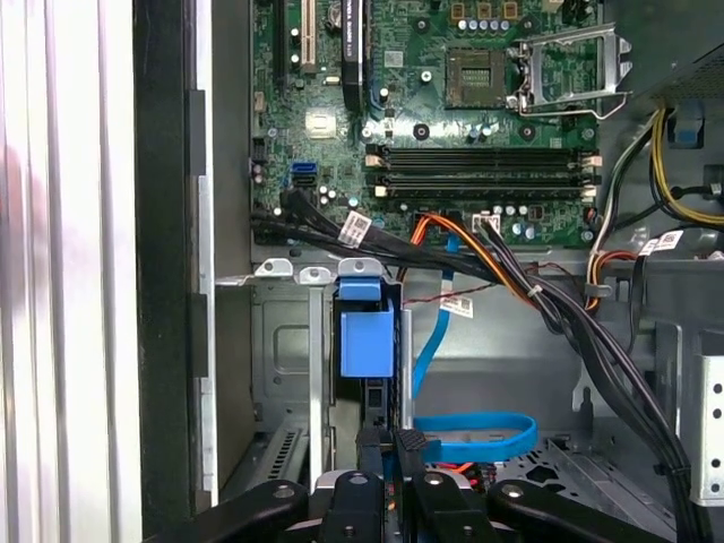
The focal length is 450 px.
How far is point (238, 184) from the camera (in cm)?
28.2
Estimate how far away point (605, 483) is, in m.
0.278
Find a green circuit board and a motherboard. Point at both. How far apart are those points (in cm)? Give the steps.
Green circuit board: pixel (302, 119), depth ≈ 31.9 cm
Motherboard: pixel (390, 115), depth ≈ 31.9 cm
Difference in the image plane ≈ 6.3 cm
Depth difference = 31.9 − 31.9 = 0.0 cm
Distance = √(difference in the image plane² + depth difference²) = √(6.3² + 0.0²) = 6.3 cm
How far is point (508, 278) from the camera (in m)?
0.265
